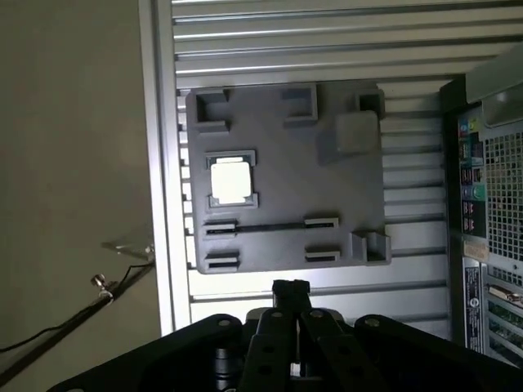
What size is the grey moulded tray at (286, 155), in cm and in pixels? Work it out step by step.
True span ~ 21.2 cm
Edges: (191, 182), (382, 171)
Apparent span = sqrt((382 - 191)**2 + (182 - 171)**2) = 191 px
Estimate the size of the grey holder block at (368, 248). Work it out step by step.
True span ~ 4.7 cm
Edges: (349, 248), (391, 248)
Apparent span = 391 - 349 = 42 px
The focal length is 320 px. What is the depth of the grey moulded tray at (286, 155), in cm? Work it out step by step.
Distance from the camera = focal length * true span / apparent span = 320 * 21.2 / 191 = 35.5 cm
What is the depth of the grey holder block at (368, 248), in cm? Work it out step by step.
Distance from the camera = focal length * true span / apparent span = 320 * 4.7 / 42 = 35.8 cm
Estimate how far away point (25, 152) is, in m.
1.227
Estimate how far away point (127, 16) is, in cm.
121.5
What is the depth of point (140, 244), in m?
1.221
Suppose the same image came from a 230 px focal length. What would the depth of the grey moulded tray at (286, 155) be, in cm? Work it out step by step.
Distance from the camera = focal length * true span / apparent span = 230 * 21.2 / 191 = 25.5 cm
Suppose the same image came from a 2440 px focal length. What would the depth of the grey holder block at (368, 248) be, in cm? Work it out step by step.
Distance from the camera = focal length * true span / apparent span = 2440 * 4.7 / 42 = 273.0 cm
